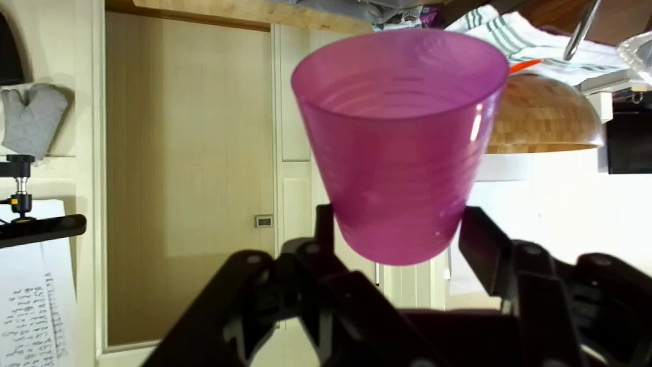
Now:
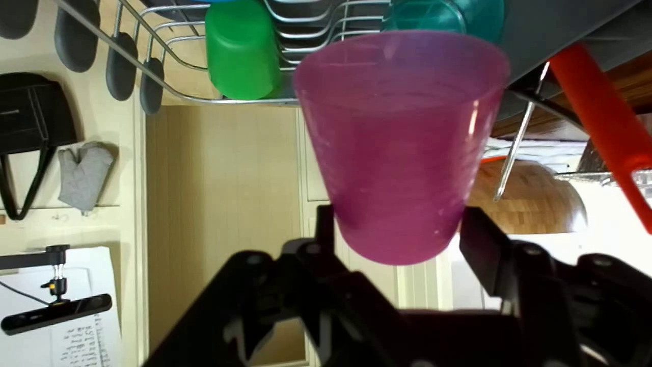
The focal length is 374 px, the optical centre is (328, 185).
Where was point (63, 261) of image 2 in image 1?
[27, 174]
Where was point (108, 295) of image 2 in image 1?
[82, 216]
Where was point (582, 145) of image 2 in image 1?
[612, 50]
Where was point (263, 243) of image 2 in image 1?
[229, 209]
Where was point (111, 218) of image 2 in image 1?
[65, 171]
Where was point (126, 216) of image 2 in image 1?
[82, 168]
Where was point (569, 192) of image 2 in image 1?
[591, 105]
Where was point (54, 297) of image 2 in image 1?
[16, 215]
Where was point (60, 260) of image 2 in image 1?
[24, 172]
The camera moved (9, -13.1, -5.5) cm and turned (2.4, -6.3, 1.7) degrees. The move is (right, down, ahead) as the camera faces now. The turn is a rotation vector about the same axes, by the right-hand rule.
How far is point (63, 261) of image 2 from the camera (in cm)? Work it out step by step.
Match in image 1: (27, 174)
Lens distortion: small
With the camera's turn undone = (27, 174) rotated by (-2.4, 6.3, -1.7) degrees = (89, 198)
Shift in y = 198 − 261 = -63 px
Pixels from centre = 198 − 185 = 13 px
Depth = (focal length × move down − pixels from centre × move ahead) / shift = (374 × (-13.1) − 13 × (-5.5)) / (-63) = (-4899.4 − (-71.5)) / (-63) = -4827.9 / (-63) = 76.6 cm
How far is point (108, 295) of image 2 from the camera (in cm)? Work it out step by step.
Match in image 1: (82, 216)
Lens distortion: small
With the camera's turn undone = (82, 216) rotated by (-2.4, 6.3, -1.7) degrees = (137, 236)
Shift in y = 236 − 295 = -59 px
Pixels from centre = 236 − 185 = 51 px
Depth = (focal length × move down − pixels from centre × move ahead) / shift = (374 × (-13.1) − 51 × (-5.5)) / (-59) = (-4899.4 − (-280.5)) / (-59) = -4618.9 / (-59) = 78.3 cm
